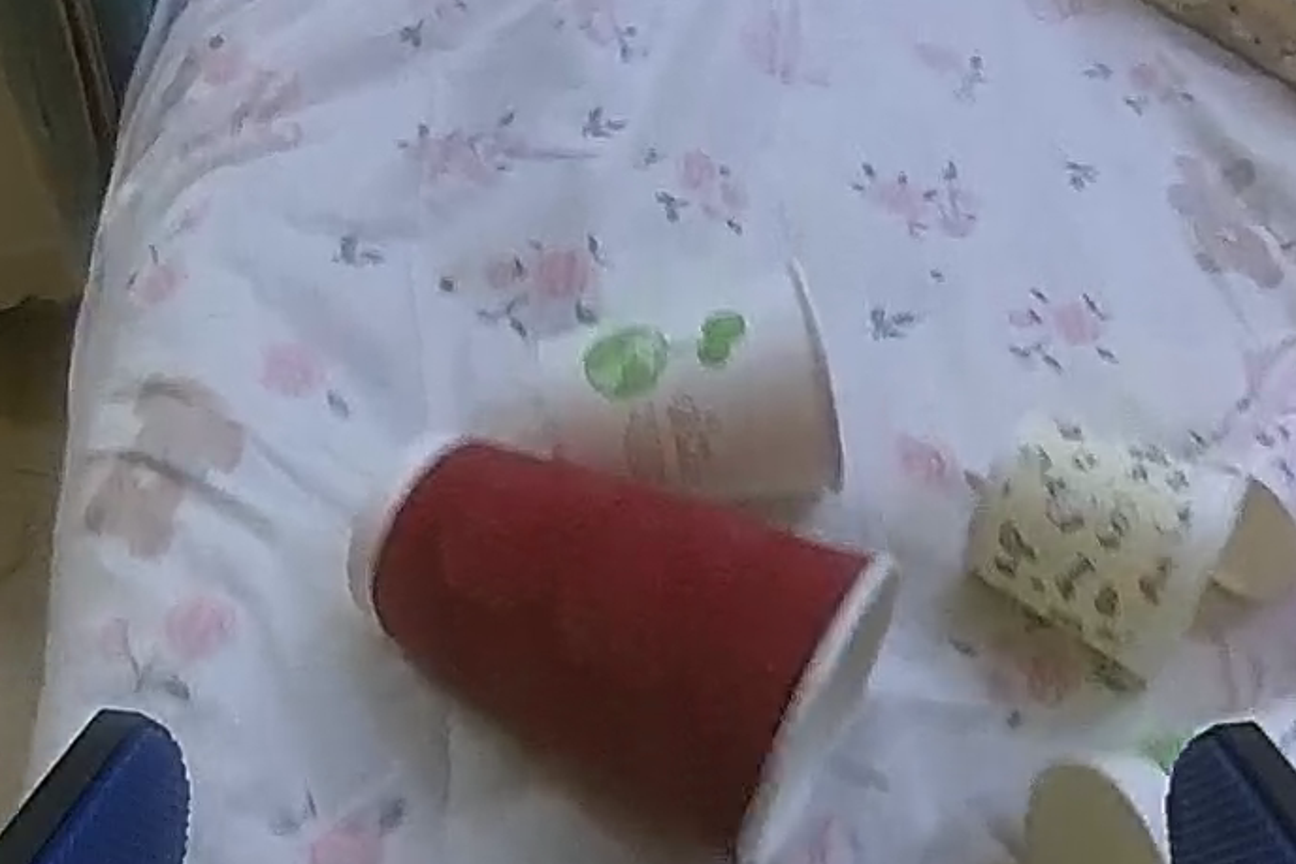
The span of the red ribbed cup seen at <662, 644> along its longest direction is 13.6cm.
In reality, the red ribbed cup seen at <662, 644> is 7.2cm wide.
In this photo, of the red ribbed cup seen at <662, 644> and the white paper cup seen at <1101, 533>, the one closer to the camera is the red ribbed cup.
